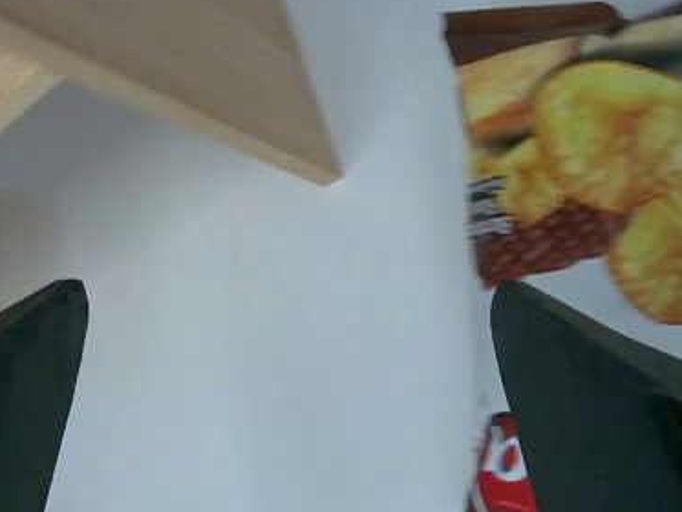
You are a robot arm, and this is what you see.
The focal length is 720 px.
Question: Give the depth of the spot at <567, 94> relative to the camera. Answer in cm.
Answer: 29.7 centimeters.

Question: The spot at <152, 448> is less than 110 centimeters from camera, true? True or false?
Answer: true

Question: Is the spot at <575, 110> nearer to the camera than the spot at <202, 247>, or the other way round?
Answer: The spot at <575, 110>, by the look of it.

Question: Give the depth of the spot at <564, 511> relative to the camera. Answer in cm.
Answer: Around 11.6 centimeters.

